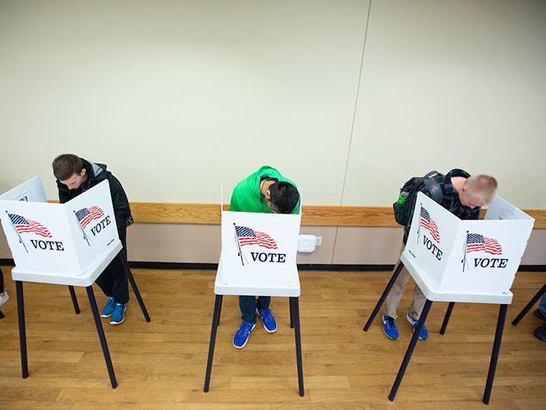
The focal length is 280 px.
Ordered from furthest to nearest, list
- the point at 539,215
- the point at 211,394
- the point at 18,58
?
the point at 539,215, the point at 18,58, the point at 211,394

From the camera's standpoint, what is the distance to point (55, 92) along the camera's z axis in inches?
82.0

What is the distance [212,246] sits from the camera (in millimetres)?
2679

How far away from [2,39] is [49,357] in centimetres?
225

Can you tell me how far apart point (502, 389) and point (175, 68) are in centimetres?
304

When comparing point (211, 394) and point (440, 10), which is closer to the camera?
point (211, 394)

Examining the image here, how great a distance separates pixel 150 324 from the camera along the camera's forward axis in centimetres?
208

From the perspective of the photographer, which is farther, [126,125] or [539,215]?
[539,215]

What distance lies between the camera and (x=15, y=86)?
2052mm

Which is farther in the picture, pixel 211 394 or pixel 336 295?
pixel 336 295

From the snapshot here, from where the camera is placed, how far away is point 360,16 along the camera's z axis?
208cm

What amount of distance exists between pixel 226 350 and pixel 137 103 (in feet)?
6.36

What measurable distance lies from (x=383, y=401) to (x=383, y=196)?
1557 millimetres

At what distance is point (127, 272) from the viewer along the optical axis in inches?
73.7

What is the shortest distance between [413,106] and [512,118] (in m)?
0.85

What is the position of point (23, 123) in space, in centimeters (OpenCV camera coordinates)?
(-198, -65, 215)

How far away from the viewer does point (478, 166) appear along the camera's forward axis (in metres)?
2.53

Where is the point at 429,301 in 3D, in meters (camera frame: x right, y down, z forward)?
(0.80, 0.50, 1.51)

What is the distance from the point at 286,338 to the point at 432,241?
1.18m

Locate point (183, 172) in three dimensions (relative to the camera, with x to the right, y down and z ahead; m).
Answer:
(-0.76, -0.28, 2.37)

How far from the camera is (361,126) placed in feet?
7.71

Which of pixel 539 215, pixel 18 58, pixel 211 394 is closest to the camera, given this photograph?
pixel 211 394

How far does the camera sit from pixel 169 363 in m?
1.79
